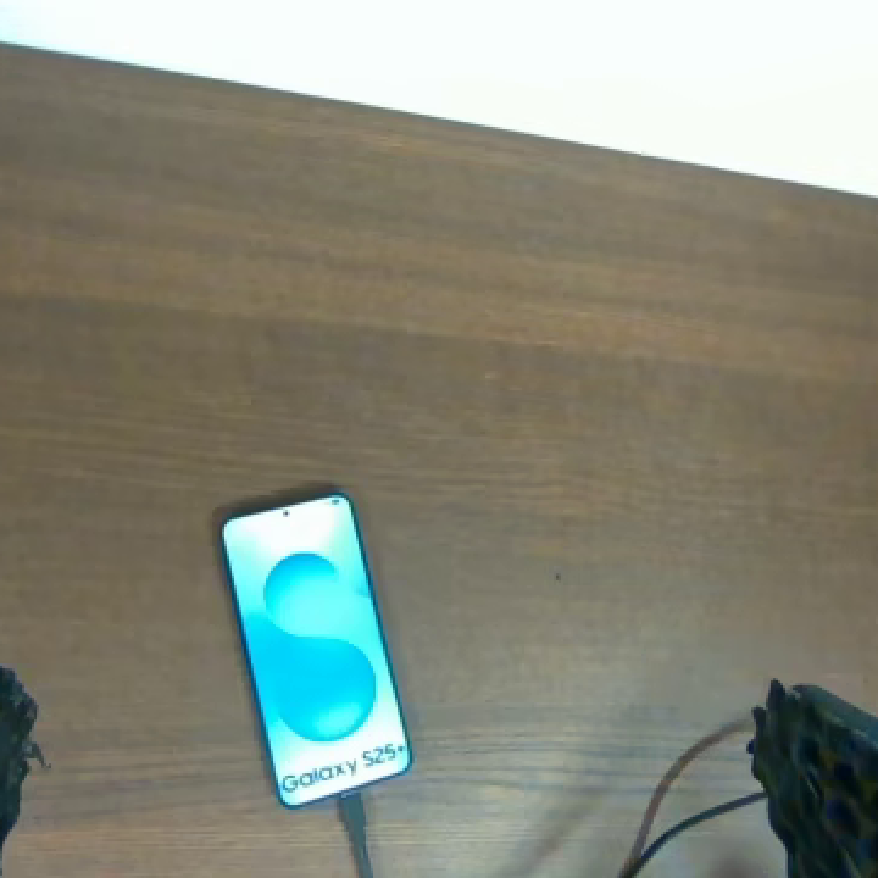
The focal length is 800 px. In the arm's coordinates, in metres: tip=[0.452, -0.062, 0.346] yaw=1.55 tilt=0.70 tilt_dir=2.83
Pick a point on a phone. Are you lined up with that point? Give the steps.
Phone: at (335, 730)
Where the gripper would land, going straight down: (250, 634)
Offset right in the image ~ 0.049 m
Offset up in the image ~ -0.050 m
Image right, in the arm's axes = (cos(yaw), sin(yaw)) = (cos(1.55), sin(1.55)) = (0.021, 1.000)
Image up, in the arm's axes = (-sin(yaw), cos(yaw)) = (-1.000, 0.021)
Move = offset right * image right + offset up * image up = 0.049 * (0.021, 1.000) + (-0.050) * (-1.000, 0.021) = (0.051, 0.048) m
Target = tip + move = (0.452, -0.062) + (0.051, 0.048) = (0.503, -0.014) m
Distance to move = sqrt(0.051**2 + 0.048**2) = 0.070 m
Lined up (within 0.02 m)? 0.070 >= 0.02, so no
